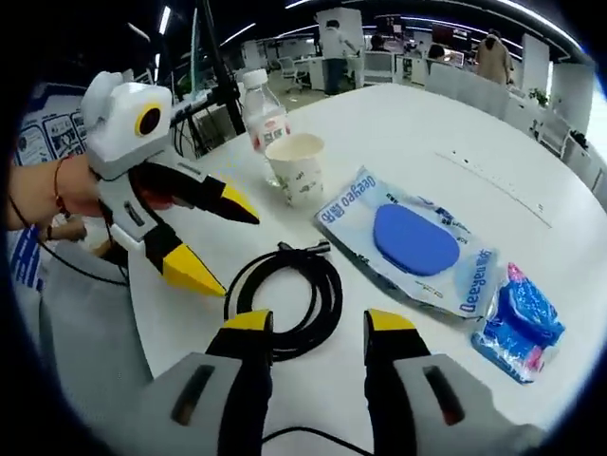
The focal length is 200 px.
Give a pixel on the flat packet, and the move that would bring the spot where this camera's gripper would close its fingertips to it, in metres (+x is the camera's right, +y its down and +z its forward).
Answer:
[413, 242], offset (0.094, -0.033, 0.067)

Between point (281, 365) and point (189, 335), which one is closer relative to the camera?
point (281, 365)

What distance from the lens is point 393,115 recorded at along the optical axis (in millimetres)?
461

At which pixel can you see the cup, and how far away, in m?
[299,169], 0.213 m

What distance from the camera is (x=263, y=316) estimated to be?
9.6 cm

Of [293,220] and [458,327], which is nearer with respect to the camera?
[458,327]

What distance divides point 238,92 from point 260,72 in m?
0.402

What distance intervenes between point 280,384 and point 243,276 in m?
0.123

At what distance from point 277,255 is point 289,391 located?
0.451 ft

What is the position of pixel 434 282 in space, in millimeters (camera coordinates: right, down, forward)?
(117, 60, 163)

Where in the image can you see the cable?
(289, 299)

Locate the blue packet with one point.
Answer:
[517,313]

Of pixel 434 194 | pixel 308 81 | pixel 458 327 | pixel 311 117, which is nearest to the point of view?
pixel 458 327

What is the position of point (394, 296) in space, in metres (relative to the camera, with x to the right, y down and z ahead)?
(0.076, 0.073, 0.172)

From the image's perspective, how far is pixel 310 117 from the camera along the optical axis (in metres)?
0.499

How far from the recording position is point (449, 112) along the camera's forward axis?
0.483m

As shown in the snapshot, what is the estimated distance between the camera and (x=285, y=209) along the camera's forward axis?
0.271m

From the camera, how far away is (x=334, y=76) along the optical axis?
2.921 m

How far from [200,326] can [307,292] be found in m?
0.129

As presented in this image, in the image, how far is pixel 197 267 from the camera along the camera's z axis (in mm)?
112

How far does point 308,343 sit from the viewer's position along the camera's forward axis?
0.478ft
